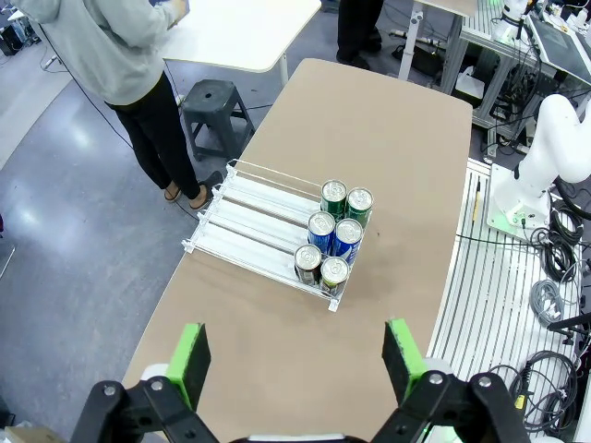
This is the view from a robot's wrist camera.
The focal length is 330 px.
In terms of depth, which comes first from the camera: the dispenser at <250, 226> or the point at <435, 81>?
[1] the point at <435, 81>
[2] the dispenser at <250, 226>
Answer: [2]
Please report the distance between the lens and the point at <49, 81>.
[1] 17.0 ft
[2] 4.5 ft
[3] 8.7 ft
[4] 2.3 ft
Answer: [3]
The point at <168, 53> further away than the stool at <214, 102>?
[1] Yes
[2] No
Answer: [2]
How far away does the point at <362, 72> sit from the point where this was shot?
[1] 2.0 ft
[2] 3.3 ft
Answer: [2]
